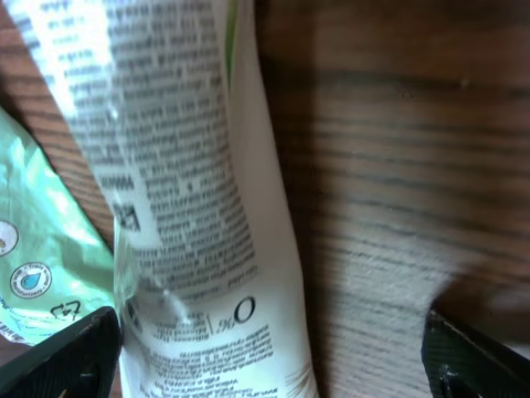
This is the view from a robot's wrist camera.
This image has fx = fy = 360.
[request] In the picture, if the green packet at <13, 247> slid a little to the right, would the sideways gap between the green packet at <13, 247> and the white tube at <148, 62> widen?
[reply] no
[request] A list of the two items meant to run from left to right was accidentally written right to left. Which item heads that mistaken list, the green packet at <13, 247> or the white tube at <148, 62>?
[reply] the white tube
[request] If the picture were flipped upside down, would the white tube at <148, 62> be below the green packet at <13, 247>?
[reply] yes
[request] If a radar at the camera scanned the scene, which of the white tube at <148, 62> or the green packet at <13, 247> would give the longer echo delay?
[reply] the green packet
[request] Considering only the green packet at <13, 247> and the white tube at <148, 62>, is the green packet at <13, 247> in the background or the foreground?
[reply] the background
